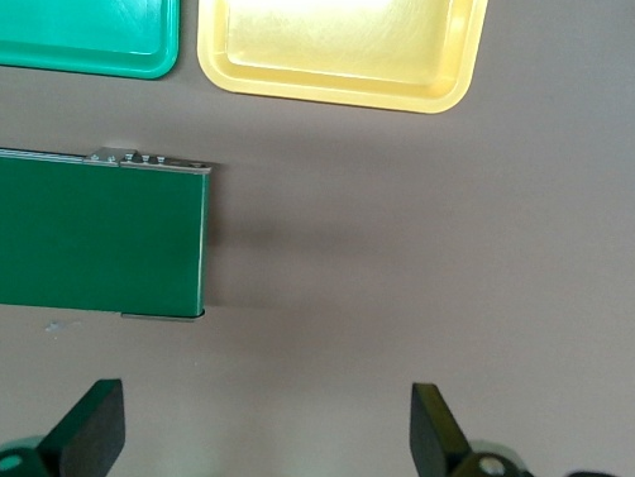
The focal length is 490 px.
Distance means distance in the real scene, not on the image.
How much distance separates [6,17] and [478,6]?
44.6cm

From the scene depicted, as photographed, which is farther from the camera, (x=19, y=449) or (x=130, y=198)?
(x=130, y=198)

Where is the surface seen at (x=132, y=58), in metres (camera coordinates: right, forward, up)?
(-0.179, 0.460, 0.174)

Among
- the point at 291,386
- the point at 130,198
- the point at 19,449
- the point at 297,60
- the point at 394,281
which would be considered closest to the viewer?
the point at 19,449

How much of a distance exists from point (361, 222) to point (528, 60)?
240 millimetres

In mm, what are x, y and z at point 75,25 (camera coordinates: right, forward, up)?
(-232, 452, 204)

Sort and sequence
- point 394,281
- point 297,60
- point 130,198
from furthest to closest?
point 394,281 → point 297,60 → point 130,198

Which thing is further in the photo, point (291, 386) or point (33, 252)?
point (291, 386)

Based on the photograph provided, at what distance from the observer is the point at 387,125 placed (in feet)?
1.672

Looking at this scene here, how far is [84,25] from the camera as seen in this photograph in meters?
0.453

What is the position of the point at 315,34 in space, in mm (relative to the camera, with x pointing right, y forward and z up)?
(-2, 472, 200)

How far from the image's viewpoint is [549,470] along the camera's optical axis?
701mm

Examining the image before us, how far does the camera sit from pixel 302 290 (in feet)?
1.876

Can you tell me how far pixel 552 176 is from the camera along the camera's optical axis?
1.783 ft

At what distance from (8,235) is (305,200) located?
293mm

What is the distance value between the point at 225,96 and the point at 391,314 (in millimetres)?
314

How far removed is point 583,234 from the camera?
572 millimetres

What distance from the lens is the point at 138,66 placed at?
17.88 inches

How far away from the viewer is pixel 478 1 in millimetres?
448

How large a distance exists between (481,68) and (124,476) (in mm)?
666

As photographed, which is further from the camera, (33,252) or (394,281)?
(394,281)

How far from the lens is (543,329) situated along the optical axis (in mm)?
615

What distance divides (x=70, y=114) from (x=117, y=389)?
42.4 cm
